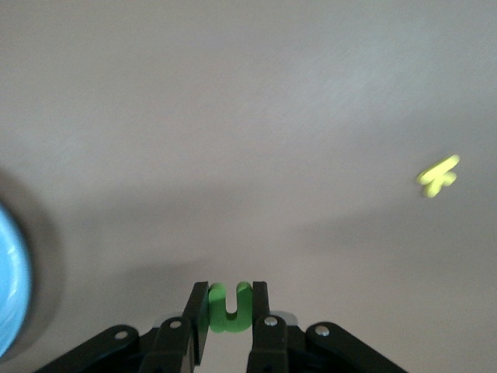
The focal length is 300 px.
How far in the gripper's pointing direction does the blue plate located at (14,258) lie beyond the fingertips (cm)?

8.8

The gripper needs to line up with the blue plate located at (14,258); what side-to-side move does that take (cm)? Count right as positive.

-18.7

